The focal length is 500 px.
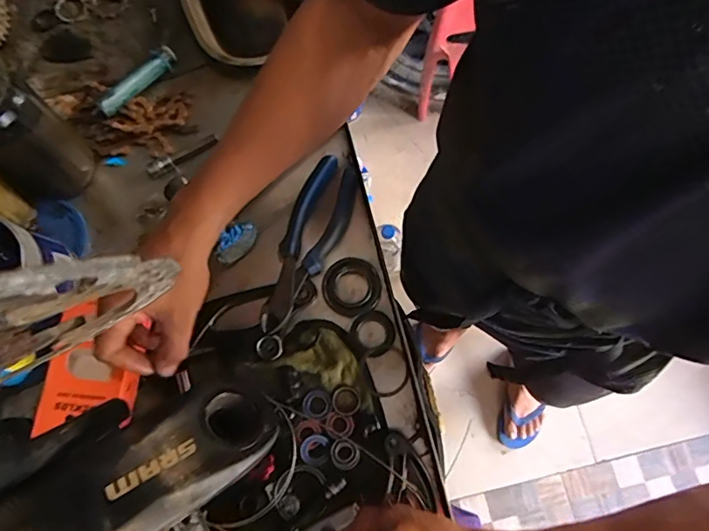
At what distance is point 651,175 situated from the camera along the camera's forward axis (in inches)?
9.32

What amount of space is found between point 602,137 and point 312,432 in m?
0.376

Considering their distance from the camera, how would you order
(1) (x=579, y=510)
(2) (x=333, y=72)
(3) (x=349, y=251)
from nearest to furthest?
(2) (x=333, y=72) → (3) (x=349, y=251) → (1) (x=579, y=510)

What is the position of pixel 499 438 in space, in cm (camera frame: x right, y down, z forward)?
(36.8, 44.1, 128.2)

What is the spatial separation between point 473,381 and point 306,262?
932 millimetres

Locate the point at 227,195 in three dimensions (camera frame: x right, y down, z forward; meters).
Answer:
(-0.105, -0.058, 0.415)

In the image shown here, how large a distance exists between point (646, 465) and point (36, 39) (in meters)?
1.489

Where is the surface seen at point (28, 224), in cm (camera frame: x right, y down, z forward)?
(-35.1, -4.4, 54.2)

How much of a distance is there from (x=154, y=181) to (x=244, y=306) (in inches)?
7.22

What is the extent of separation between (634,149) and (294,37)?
272 mm

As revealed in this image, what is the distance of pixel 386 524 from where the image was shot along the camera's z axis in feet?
1.296

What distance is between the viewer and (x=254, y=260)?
0.552 meters

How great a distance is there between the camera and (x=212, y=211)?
0.414 meters

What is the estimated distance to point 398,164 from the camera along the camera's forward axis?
146.7 centimetres

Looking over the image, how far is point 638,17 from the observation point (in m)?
0.194

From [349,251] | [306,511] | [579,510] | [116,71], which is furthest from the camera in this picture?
[579,510]

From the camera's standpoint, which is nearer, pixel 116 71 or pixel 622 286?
pixel 622 286

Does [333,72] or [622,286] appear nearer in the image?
[622,286]

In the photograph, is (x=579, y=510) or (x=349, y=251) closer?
(x=349, y=251)

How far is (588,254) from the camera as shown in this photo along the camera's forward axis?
30.8cm

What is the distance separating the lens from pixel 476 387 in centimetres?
131.7

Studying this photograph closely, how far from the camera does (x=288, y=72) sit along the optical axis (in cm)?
40.1

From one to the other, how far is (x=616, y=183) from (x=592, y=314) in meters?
0.172
